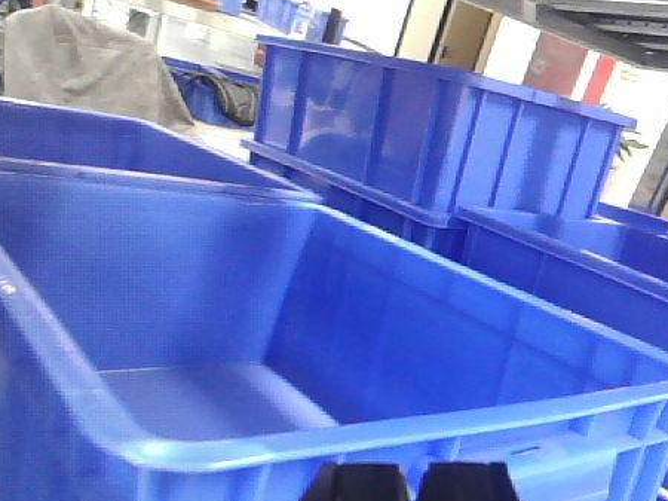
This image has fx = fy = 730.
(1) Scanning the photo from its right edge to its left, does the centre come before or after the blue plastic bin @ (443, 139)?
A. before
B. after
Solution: B
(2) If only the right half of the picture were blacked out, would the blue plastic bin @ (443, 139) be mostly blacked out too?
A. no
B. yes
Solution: B
